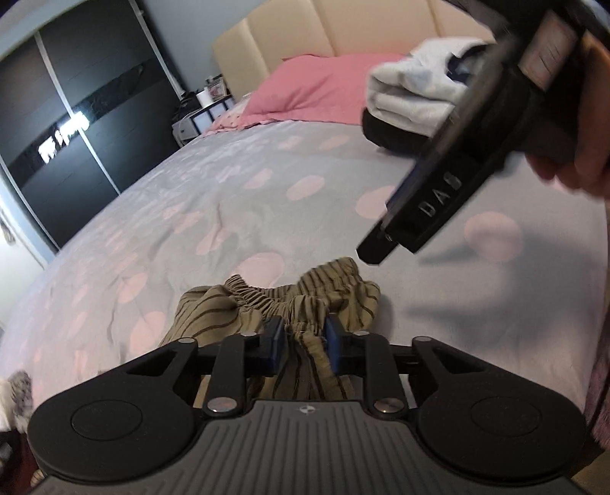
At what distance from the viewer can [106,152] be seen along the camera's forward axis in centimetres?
177.7

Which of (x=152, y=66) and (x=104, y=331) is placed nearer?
(x=104, y=331)

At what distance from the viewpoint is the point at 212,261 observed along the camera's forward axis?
389mm

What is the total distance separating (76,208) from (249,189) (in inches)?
84.17

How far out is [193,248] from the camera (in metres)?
0.438

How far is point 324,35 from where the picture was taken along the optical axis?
0.895m

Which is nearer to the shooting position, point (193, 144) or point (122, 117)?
point (193, 144)

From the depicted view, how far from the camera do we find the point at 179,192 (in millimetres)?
725

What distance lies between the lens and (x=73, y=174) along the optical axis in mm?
1631

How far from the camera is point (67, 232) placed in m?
1.709

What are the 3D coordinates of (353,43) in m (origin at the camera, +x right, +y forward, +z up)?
(0.176, 0.848, 0.802)

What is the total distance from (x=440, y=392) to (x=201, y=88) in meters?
2.506

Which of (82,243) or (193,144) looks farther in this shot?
(193,144)

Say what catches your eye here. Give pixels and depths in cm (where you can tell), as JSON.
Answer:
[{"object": "elastic waistband", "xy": [278, 300]}, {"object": "dark wardrobe", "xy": [65, 125]}, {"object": "pink pillow", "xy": [317, 87], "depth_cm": 77.0}]

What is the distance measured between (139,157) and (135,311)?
7.136 ft

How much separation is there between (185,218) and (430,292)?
496 mm

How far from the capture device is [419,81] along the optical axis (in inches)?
11.10

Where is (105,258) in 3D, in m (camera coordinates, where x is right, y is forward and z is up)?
(-0.531, 0.612, -0.009)
